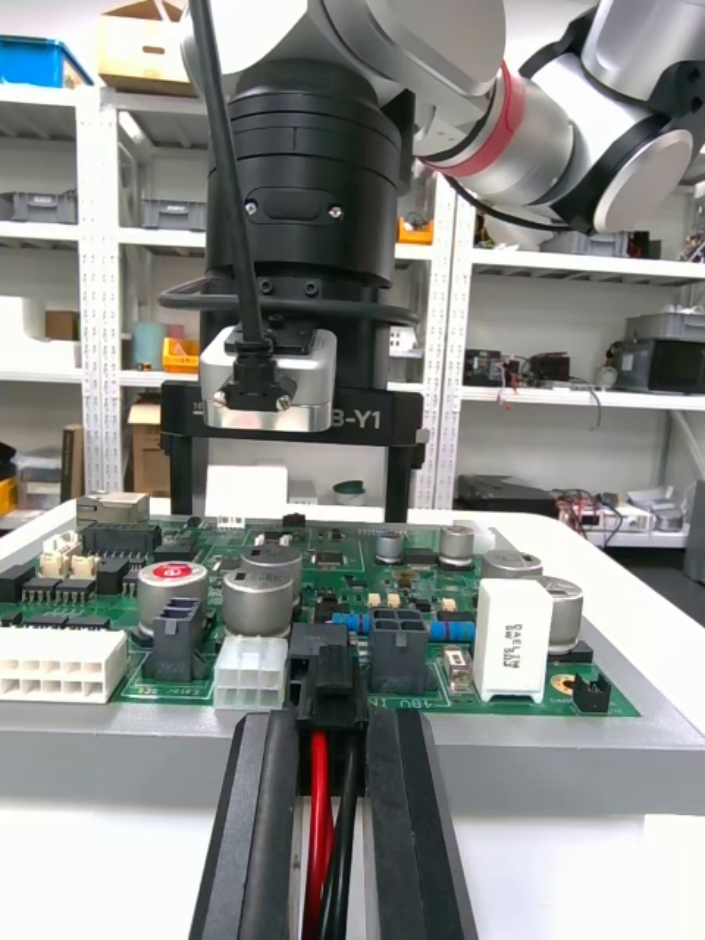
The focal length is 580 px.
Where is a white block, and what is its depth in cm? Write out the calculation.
Position in the image: (513, 627)
Edges: (508, 695), (517, 578)
Apparent span = sqrt((517 - 508)**2 + (695 - 578)**2) = 117 px
Real span ~ 2.9 cm
Distance from the camera = focal length * real span / apparent span = 580 * 2.9 / 117 = 14.4 cm
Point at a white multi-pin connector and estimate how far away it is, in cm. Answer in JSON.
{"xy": [84, 667], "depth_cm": 12.6}
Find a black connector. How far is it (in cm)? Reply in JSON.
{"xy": [595, 696], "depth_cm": 13.4}
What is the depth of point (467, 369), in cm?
250.1
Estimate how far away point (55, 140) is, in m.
2.628
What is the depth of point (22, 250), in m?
2.636
